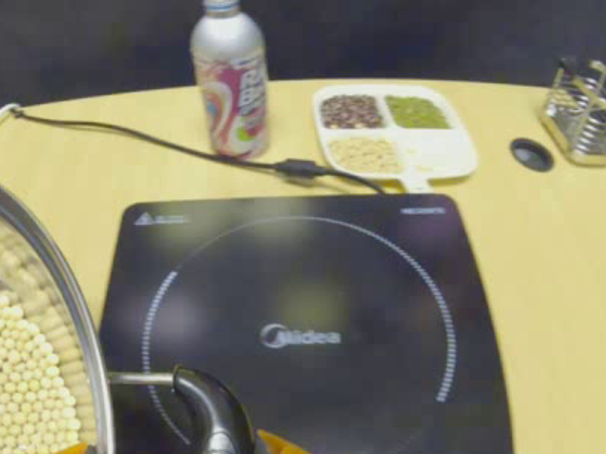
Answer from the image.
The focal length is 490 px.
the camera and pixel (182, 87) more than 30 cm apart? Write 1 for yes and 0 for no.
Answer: 1
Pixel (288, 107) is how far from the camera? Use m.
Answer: 0.506 m
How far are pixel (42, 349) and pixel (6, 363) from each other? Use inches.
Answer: 0.8 in
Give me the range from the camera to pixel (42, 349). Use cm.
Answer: 18.4 cm
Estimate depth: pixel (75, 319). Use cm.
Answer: 13.3 cm
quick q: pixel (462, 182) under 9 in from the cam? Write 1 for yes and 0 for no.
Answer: 0
